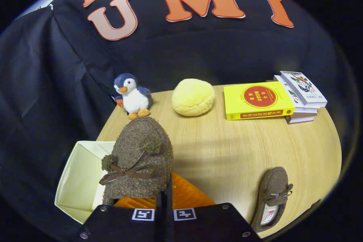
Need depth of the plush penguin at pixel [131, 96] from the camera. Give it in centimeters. 55.7 centimeters
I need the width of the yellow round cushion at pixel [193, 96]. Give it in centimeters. 16.1 centimeters
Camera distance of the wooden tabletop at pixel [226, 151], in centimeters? 37.2 centimeters
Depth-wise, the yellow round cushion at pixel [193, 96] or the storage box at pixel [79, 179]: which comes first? the storage box
